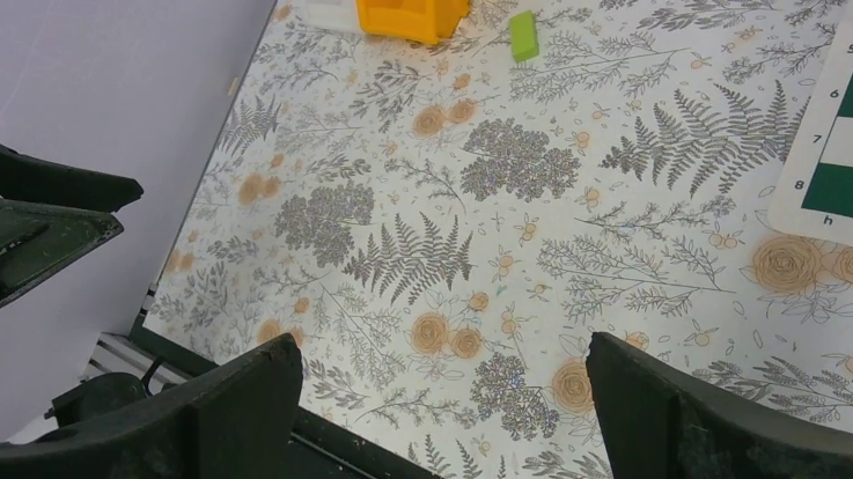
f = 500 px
- Which way must you shift to be aligned with the chessboard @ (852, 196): left or right?
- right
- Please report the distance between the fingertips and the lime-green block @ (529, 51).
- 44.0 centimeters
- How far ahead of the fingertips, in the direction they point, is the chessboard?
- 18.2 centimeters
